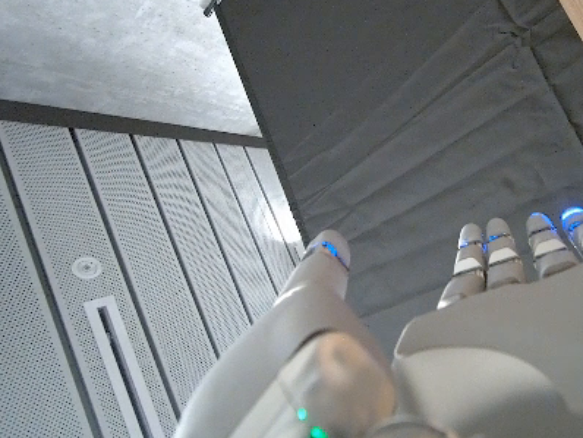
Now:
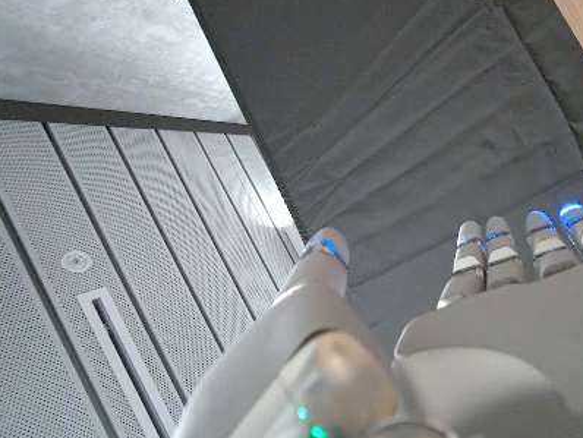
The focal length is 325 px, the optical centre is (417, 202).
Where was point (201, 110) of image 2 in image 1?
[222, 122]
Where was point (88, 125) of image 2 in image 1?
[112, 132]
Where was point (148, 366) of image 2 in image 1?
[146, 379]
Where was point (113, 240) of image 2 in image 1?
[125, 248]
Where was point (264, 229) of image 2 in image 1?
[273, 243]
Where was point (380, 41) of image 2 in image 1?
[402, 72]
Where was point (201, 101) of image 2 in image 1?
[222, 114]
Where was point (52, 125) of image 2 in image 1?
[78, 131]
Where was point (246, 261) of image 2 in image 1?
[253, 275]
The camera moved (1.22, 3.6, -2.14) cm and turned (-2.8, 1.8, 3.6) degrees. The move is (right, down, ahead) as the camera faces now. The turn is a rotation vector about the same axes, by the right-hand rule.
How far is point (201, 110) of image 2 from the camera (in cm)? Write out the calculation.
Same point in image 1: (222, 122)
Lens distortion: small, but non-square pixels can throw off triangulation
Depth by eye: about 172.6 cm
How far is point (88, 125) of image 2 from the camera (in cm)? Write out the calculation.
Same point in image 1: (112, 132)
Lens distortion: small, but non-square pixels can throw off triangulation
Depth by eye: about 129.6 cm
